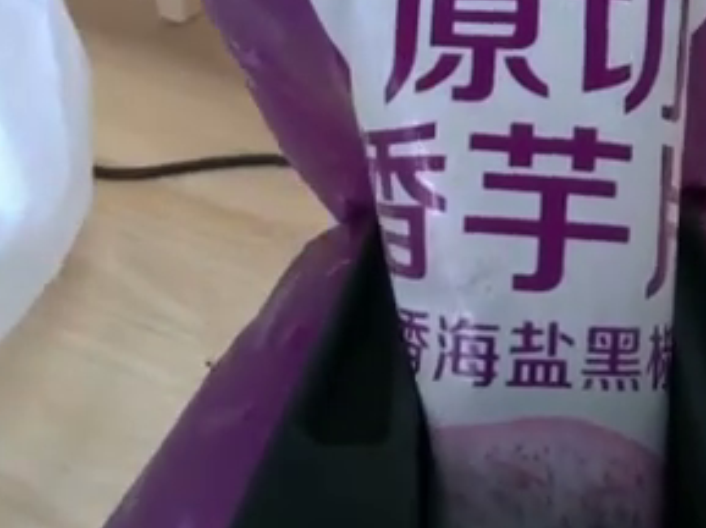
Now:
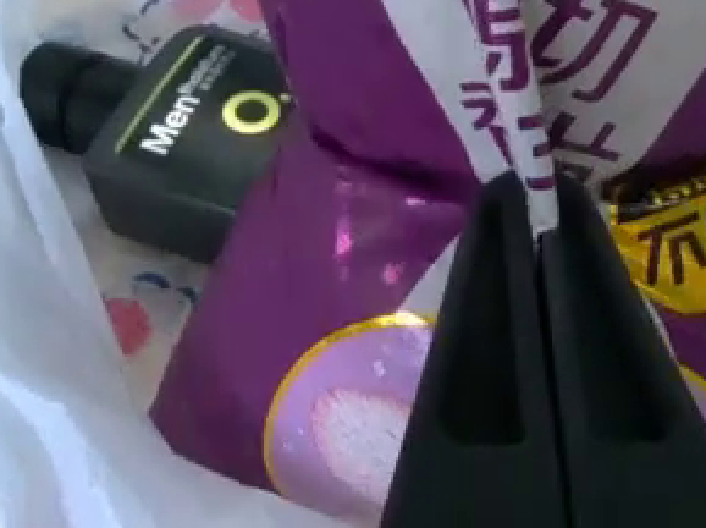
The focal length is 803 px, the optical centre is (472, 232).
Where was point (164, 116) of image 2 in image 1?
out of view
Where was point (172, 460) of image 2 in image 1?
out of view
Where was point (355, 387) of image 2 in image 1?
out of view
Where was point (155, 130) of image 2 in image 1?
out of view
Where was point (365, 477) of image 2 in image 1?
out of view
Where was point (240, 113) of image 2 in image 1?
out of view
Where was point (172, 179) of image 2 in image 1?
out of view
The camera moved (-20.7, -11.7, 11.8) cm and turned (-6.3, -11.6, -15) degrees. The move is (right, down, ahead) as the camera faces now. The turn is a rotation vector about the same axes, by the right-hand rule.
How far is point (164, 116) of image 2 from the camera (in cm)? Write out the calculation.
In image 1: out of view, so can't triangulate
Estimated depth ≈ 22.0 cm
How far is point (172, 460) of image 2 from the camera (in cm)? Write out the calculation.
In image 1: out of view, so can't triangulate
Estimated depth ≈ 13.6 cm
